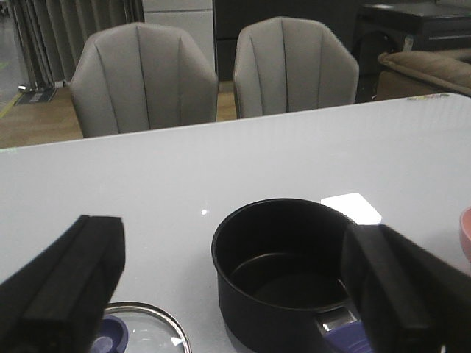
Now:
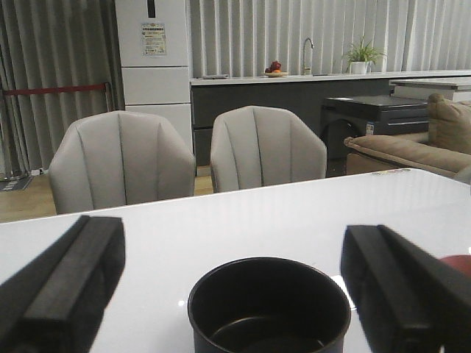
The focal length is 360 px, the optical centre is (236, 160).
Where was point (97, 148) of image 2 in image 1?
[116, 66]
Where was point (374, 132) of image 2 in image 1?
[413, 48]
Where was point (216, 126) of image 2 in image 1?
[241, 41]
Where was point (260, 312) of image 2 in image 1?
[282, 249]
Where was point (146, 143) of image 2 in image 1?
[166, 60]
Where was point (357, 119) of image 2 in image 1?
[395, 31]
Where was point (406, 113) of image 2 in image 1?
[451, 26]
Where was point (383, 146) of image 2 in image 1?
[421, 65]
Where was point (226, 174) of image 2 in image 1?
[249, 96]
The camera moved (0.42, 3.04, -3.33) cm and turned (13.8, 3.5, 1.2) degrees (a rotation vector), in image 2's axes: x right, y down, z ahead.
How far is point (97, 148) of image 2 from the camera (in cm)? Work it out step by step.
Same point in image 1: (116, 66)
Lens distortion: small
With the camera's turn undone = (116, 66) rotated by (-13.8, -3.5, -1.2) degrees = (94, 156)
Disparity in y = 156 − 148 = 8 px, too small to triangulate
Depth ≈ 127.5 cm
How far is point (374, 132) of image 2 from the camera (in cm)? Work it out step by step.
Same point in image 1: (413, 48)
Lens distortion: small
With the camera's turn undone = (413, 48) rotated by (-13.8, -3.5, -1.2) degrees = (378, 137)
Disparity in y = 137 − 132 = 5 px, too small to triangulate
Depth ≈ 207.5 cm
